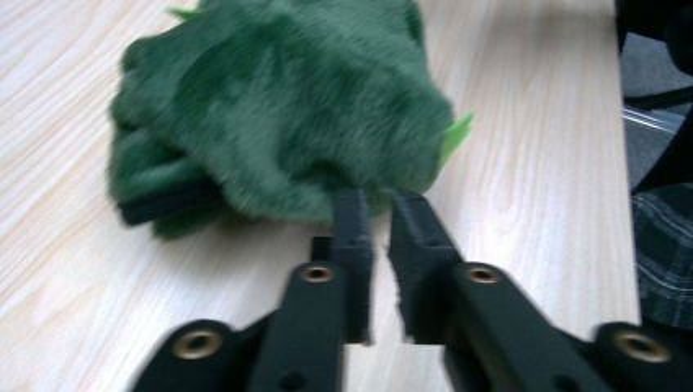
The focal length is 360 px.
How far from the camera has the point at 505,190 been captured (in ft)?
0.649

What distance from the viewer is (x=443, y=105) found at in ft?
0.422

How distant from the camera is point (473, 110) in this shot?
0.227 metres

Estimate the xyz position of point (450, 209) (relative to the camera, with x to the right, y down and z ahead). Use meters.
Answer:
(0.055, 0.007, 0.189)

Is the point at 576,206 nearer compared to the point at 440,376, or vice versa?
the point at 440,376

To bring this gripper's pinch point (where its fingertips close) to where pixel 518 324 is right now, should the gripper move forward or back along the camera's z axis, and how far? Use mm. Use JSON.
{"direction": "back", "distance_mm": 55}

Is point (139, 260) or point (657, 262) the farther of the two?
point (657, 262)

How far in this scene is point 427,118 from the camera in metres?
0.123

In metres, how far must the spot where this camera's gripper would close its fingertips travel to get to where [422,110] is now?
0.041

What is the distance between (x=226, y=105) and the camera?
0.427ft

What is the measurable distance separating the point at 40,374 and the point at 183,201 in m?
0.086

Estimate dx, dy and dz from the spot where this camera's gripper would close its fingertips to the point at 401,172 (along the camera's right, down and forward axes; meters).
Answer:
(0.010, -0.016, 0.014)

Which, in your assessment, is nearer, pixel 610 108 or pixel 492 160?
pixel 492 160

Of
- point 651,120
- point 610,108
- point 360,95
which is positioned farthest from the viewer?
point 651,120

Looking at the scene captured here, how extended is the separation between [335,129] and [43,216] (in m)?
0.148

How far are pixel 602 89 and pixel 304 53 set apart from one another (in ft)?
0.755

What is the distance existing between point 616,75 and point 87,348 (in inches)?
14.05

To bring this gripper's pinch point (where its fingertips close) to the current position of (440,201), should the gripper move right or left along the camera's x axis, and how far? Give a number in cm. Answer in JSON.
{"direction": "right", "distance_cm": 4.1}

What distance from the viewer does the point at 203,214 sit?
0.153 metres

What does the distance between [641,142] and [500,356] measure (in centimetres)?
173.0

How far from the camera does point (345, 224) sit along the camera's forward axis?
3.37 inches

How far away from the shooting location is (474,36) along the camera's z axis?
266mm

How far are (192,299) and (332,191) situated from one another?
0.267 ft

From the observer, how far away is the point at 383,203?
0.143m

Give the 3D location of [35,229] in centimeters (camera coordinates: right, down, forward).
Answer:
(-14.5, 1.5, 16.4)

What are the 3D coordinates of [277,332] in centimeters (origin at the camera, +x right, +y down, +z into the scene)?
(-1.1, 2.2, 5.7)

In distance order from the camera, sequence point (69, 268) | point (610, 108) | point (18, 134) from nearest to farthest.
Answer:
point (69, 268) < point (18, 134) < point (610, 108)
